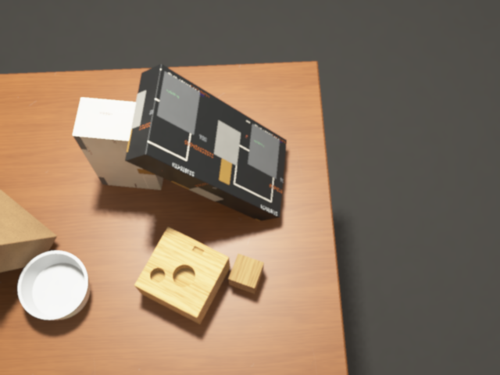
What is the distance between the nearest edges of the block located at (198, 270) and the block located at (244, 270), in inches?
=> 0.3
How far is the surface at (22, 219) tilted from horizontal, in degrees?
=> 63
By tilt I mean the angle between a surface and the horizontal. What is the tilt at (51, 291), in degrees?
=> 0
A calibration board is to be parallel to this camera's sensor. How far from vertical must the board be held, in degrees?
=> 69
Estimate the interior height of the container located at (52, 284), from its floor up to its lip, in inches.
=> 1.2
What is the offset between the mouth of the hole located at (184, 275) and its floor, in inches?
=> 0.7
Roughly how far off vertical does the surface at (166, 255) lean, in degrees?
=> 90
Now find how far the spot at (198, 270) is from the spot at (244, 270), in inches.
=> 2.3
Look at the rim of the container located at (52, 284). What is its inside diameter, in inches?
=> 3.0
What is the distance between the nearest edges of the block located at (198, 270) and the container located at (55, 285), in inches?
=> 2.3
